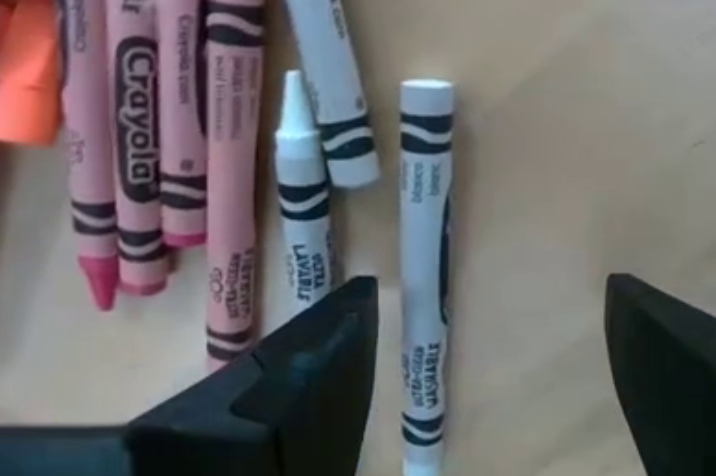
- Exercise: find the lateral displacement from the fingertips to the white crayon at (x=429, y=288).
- 12 millimetres left
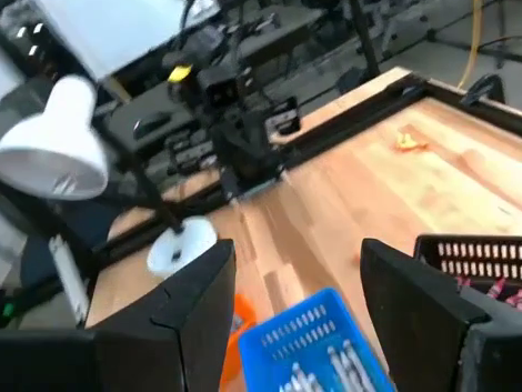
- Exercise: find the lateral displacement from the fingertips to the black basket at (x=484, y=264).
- 203 millimetres right
